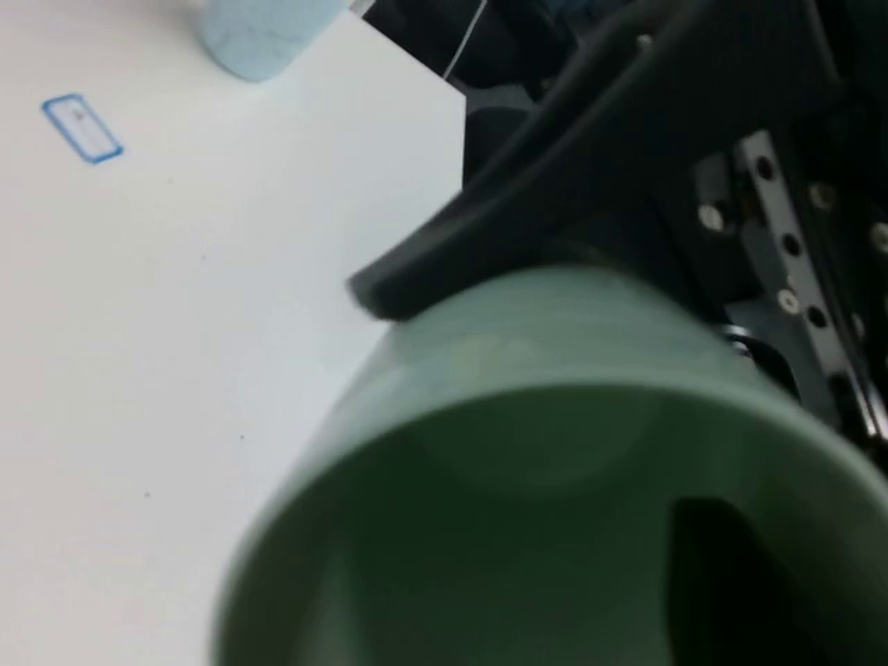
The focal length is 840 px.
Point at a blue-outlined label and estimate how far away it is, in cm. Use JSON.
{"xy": [70, 111], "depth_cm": 42.5}
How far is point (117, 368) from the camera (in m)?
0.368
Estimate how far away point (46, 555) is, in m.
0.309
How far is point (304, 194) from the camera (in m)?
0.511
